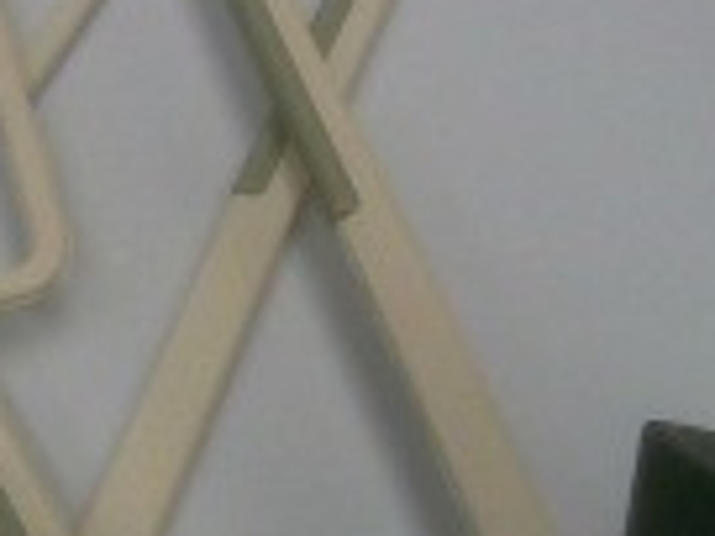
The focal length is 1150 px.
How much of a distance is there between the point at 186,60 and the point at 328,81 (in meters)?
0.029

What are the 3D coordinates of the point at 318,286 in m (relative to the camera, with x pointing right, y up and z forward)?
(-0.008, -0.004, 0.212)

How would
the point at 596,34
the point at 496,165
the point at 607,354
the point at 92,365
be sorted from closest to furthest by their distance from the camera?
the point at 92,365, the point at 607,354, the point at 496,165, the point at 596,34

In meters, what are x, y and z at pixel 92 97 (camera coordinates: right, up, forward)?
(-0.052, 0.034, 0.224)

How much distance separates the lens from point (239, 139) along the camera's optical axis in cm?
22.8

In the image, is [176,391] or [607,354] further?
[607,354]

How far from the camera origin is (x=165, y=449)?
0.602 feet

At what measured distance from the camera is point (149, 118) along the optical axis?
225 mm

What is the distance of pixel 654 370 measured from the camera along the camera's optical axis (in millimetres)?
221

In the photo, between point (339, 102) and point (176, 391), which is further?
point (339, 102)

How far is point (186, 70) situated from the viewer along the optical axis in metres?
0.235

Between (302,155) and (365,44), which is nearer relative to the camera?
(302,155)

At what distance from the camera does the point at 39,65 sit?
0.739 feet

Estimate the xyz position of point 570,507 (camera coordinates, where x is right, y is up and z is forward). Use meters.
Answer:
(0.035, -0.041, 0.200)

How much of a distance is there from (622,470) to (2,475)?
106 millimetres

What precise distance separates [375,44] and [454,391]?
8.5 cm

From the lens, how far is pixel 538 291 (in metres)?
0.225

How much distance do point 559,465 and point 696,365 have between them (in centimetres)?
3.7

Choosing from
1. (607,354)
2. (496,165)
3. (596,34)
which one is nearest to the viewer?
(607,354)

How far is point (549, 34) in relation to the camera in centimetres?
26.8

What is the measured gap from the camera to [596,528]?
0.654 ft
